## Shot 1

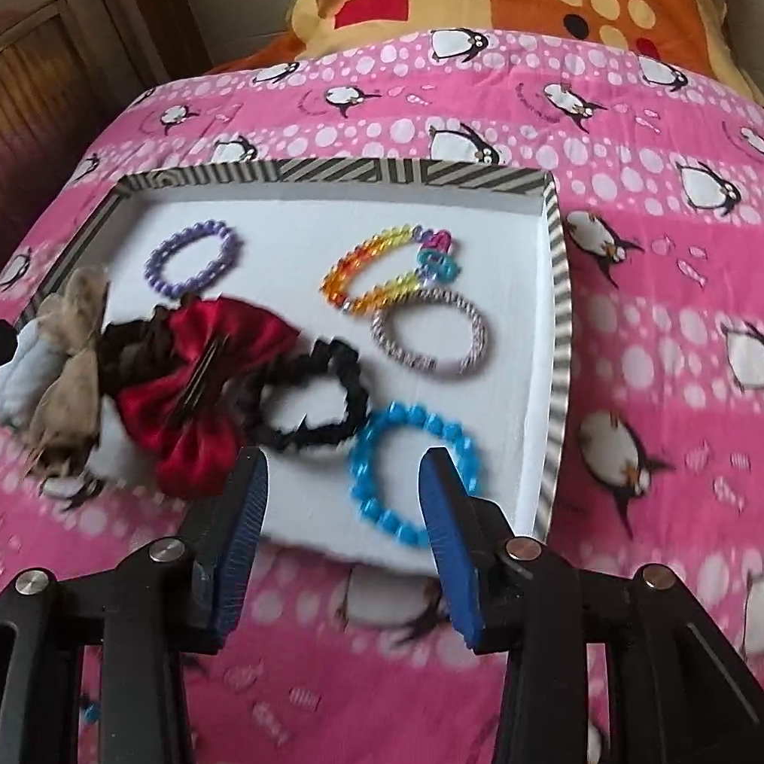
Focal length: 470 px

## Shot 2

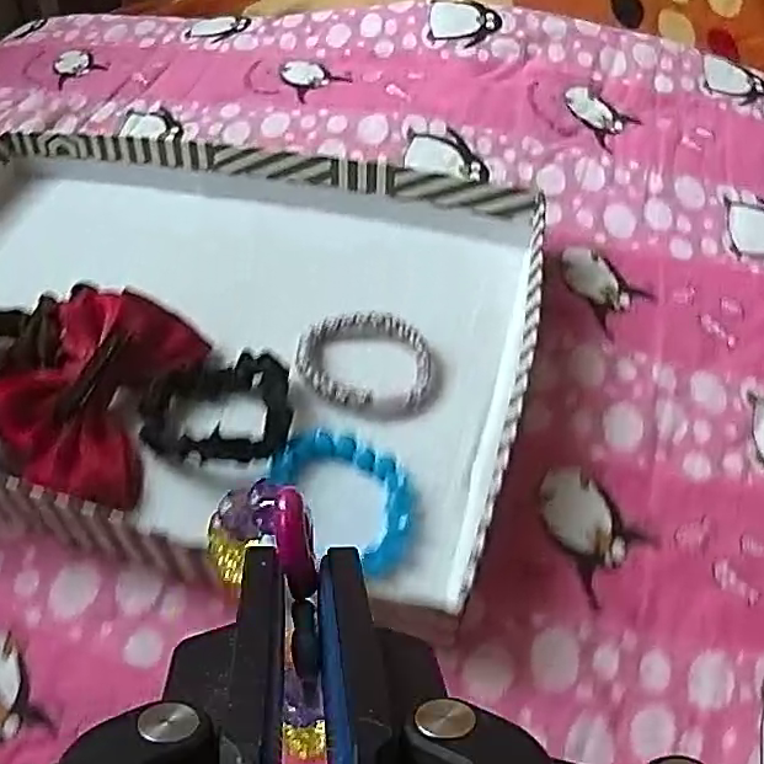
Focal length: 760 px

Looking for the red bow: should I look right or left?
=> left
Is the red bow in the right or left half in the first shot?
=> left
